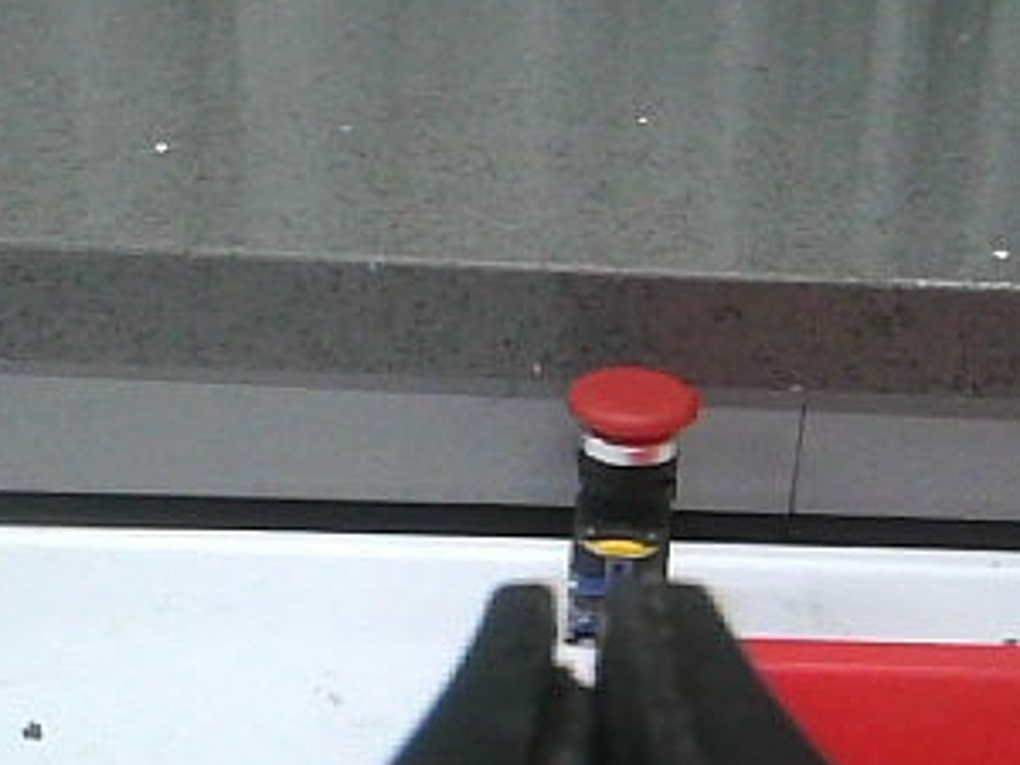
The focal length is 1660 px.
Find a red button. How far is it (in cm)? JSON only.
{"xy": [623, 406], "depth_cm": 47.2}
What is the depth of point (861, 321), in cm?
52.9
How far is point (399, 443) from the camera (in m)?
0.546
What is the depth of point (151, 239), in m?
0.517
